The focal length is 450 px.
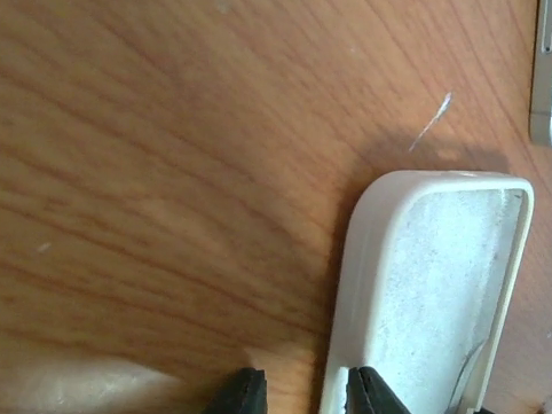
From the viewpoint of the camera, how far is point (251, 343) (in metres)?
0.09

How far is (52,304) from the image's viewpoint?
0.07 metres

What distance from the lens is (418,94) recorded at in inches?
4.05

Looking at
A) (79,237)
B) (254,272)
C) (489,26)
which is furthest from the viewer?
(489,26)

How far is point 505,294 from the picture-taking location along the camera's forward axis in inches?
5.79

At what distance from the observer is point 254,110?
78 millimetres

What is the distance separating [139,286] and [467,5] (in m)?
0.10

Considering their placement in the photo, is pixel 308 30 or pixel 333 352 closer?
pixel 308 30

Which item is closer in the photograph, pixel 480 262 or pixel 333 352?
pixel 333 352

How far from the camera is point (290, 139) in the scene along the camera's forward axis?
0.08 meters

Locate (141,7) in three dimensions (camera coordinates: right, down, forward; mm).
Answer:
(-18, -27, 63)

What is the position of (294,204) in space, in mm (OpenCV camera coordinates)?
(4, 0, 89)

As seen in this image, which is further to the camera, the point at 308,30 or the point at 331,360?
the point at 331,360

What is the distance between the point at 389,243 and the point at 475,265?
0.06 metres

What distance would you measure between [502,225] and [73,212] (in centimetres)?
12.6

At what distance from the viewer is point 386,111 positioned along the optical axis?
0.10 m

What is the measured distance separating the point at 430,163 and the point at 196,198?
65 millimetres

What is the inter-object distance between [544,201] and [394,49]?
0.357ft

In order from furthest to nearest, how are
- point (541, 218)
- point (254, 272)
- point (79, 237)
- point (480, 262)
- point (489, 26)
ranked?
point (541, 218) > point (480, 262) > point (489, 26) > point (254, 272) > point (79, 237)

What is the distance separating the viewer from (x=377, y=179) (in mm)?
102

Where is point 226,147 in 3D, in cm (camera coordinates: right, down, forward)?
(-0.8, -1.0, 7.6)

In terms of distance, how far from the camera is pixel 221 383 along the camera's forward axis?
89 millimetres

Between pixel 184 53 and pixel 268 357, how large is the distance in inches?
2.47
